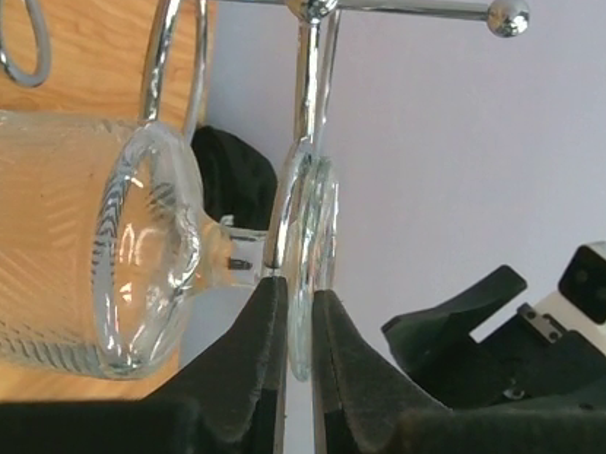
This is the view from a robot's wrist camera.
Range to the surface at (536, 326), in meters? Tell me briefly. The z-distance from the camera to the surface at (536, 326) is 0.413 m.
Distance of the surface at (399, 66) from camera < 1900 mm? yes
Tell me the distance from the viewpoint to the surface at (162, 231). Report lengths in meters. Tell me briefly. The surface at (162, 231) lies at roughly 0.150 m from the camera.
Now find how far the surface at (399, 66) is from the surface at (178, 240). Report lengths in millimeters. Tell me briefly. Measured point to point, the surface at (178, 240) and the surface at (399, 66) are 700 mm apart.
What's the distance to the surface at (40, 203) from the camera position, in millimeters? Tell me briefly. Along the camera's viewing axis, the surface at (40, 203) is 140 mm out.
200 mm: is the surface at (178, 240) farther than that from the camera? no
